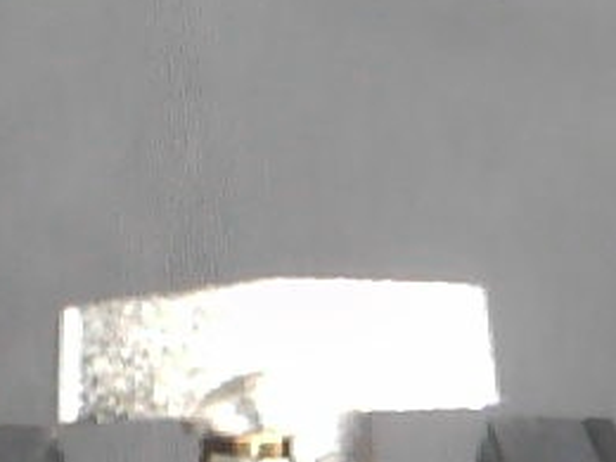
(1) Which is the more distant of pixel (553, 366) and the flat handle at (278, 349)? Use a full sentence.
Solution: Of pixel (553, 366) and the flat handle at (278, 349), the one farther from the camera is pixel (553, 366).
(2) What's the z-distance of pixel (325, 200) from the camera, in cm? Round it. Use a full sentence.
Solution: Relative to the camera, pixel (325, 200) sits at a depth of 54 centimeters.
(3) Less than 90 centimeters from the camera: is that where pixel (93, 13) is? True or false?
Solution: True
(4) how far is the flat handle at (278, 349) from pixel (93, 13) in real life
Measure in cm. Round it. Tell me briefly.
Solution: Straight-line distance, pixel (93, 13) to the flat handle at (278, 349): 53 centimeters.
